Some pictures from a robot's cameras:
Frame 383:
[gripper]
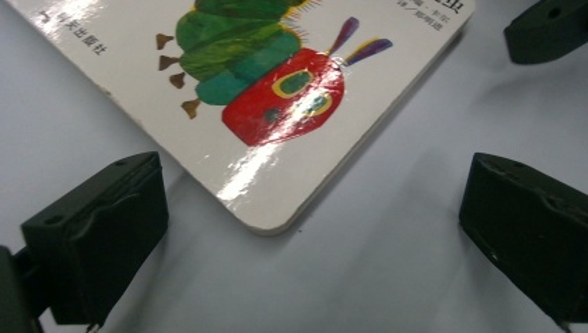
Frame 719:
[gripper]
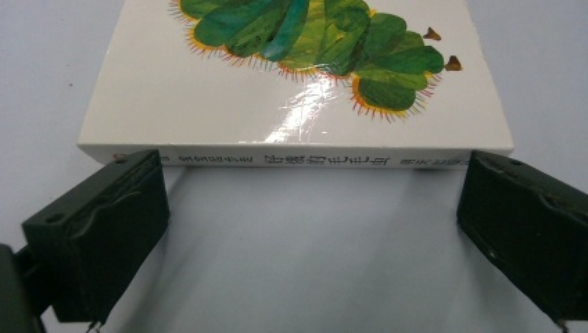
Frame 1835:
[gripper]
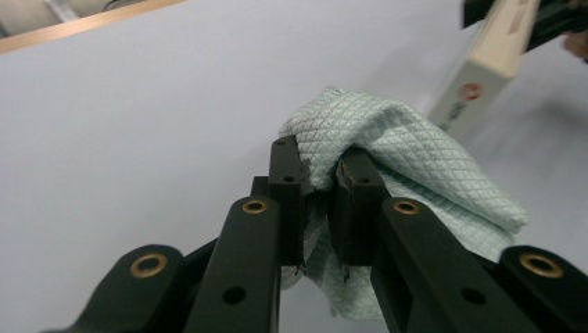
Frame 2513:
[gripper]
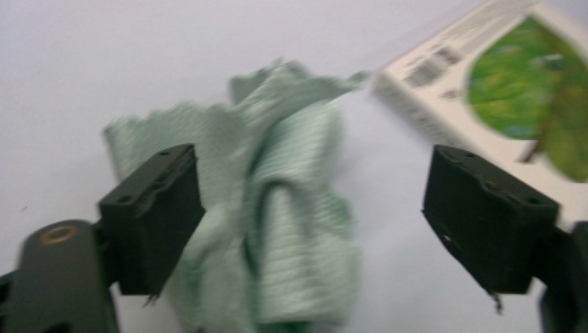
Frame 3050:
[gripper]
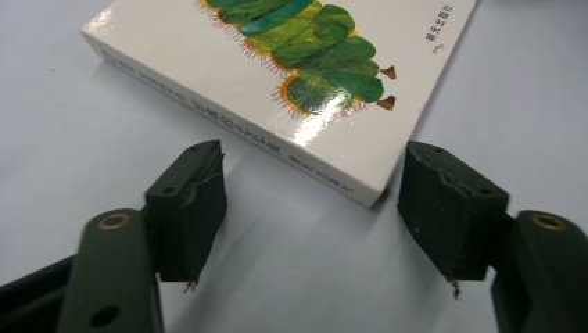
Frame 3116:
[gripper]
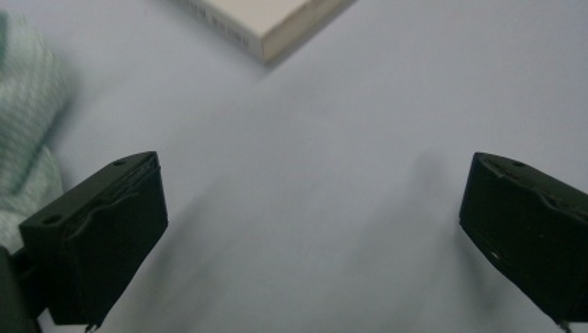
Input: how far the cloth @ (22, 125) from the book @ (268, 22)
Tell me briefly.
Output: It comes to 3.9 in.
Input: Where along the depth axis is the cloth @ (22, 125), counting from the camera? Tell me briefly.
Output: 4.3 in.
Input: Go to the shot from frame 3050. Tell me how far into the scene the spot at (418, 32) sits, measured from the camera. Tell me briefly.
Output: I'd say 4.6 in.
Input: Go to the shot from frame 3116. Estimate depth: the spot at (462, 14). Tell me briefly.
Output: 5.7 in from the camera.
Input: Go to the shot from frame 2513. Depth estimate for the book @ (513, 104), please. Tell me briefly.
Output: Close to 7.2 in.
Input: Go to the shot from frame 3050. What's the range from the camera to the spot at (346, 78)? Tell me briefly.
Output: Close to 4.1 in.
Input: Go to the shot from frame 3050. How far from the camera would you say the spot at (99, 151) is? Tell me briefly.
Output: Estimated at 4.5 in.
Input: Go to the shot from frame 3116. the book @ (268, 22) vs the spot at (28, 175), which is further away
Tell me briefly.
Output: Probably the book @ (268, 22).
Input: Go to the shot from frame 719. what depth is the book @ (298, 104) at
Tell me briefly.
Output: Roughly 3.7 in from the viewpoint.
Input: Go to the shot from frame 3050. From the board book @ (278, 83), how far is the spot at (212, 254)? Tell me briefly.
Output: The distance is about 2.4 in.
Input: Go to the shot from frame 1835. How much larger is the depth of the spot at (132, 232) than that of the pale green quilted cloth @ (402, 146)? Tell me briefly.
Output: That's about 3.3 in.
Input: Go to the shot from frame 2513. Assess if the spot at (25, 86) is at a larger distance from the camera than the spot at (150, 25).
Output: No.
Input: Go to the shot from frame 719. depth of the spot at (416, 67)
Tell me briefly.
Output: Looks like 3.9 in.
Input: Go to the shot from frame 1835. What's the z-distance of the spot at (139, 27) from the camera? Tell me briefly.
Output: Around 12.9 in.
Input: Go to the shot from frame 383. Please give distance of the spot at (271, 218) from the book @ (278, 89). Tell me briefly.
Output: roughly 1.6 in
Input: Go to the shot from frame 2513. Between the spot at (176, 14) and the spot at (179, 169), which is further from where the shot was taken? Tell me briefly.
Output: the spot at (176, 14)
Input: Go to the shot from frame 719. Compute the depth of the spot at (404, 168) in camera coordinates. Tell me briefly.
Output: The camera is 4.1 in from the spot at (404, 168).
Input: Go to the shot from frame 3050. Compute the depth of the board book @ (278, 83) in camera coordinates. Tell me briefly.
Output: 4.0 in from the camera.
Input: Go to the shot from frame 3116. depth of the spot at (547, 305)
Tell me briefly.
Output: Estimated at 2.5 in.
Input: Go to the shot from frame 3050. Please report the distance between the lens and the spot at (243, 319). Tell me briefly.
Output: About 3.6 in from the camera.
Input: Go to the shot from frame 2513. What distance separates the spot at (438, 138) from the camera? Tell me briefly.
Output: Approximately 7.0 in.
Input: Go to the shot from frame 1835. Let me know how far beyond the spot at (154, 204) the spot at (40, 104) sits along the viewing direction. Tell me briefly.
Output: 1.8 in, approximately.
